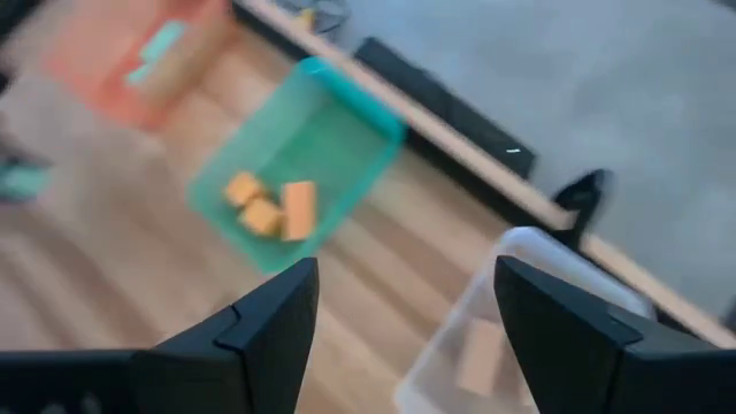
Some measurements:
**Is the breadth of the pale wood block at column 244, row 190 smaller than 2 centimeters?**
No.

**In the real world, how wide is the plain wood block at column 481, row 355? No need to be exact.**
3 centimeters.

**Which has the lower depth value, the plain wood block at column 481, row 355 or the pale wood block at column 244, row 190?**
The plain wood block.

